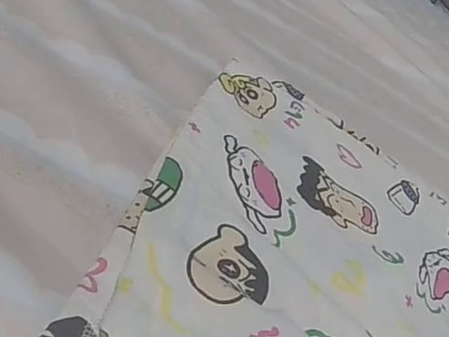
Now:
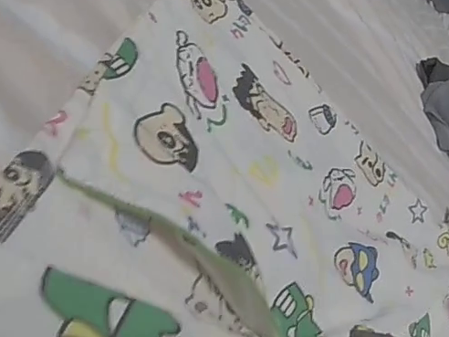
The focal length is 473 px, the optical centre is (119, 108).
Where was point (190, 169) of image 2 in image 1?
[260, 300]
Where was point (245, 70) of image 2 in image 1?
[307, 164]
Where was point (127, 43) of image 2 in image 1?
[168, 163]
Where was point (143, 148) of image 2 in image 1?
[200, 287]
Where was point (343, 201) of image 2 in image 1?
[444, 288]
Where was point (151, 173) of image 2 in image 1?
[213, 316]
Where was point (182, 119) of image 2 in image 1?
[243, 239]
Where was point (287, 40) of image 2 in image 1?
[348, 117]
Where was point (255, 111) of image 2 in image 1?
[327, 209]
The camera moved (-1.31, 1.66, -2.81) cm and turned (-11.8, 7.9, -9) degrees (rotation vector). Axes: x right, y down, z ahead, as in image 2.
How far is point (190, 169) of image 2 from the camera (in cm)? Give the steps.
In image 1: (260, 300)
Lens distortion: too large to triangulate
Estimated depth ~ 23.8 cm
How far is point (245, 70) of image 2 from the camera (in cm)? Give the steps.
In image 1: (307, 164)
Lens distortion: too large to triangulate
Estimated depth ~ 32.6 cm
